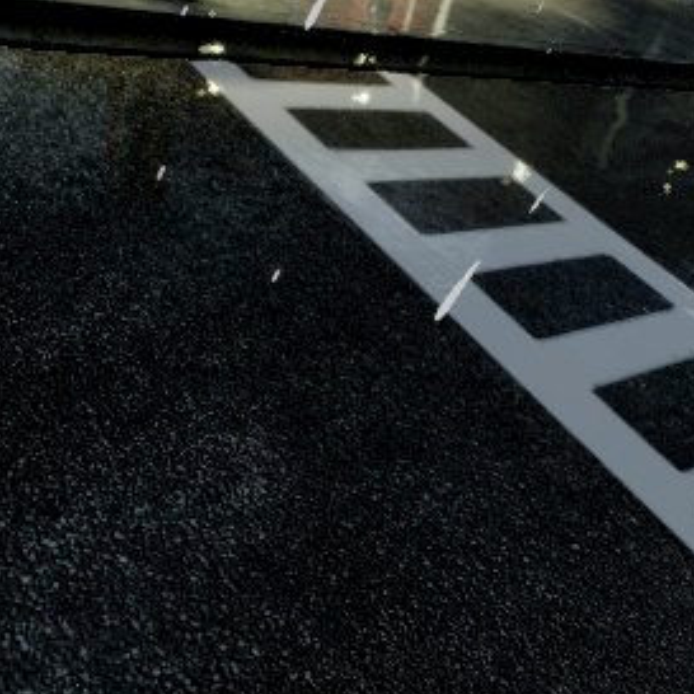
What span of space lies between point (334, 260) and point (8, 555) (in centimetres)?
328

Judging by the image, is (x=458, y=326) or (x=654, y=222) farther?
(x=654, y=222)

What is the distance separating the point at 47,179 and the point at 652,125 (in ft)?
28.0

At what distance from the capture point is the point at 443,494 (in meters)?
4.34

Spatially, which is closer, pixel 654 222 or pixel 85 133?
pixel 85 133

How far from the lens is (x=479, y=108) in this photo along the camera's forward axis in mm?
9683

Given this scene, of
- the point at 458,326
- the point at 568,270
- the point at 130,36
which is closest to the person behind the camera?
the point at 458,326

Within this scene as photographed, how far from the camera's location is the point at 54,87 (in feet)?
22.7

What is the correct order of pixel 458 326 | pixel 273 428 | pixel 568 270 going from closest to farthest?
pixel 273 428, pixel 458 326, pixel 568 270

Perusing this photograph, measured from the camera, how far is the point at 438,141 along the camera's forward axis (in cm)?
847

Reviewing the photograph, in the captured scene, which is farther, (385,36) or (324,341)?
(385,36)

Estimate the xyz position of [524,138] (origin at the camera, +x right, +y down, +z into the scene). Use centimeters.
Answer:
(203, -233, 931)

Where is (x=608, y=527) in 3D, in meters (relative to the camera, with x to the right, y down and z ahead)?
(1.49, 1.03, 4.49)

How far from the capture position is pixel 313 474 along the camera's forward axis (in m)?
4.20

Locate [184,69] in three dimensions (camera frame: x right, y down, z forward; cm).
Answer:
(-152, -260, 800)

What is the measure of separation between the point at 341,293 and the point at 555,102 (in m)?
6.45

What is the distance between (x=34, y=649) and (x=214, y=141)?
484 cm

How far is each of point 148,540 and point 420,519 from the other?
1.37 metres

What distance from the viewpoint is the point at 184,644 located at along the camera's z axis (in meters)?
3.24

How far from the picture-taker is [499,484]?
4526mm

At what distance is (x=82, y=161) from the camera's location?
6.09 metres

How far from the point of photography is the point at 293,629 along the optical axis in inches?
135

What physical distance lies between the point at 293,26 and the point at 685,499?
6665 mm
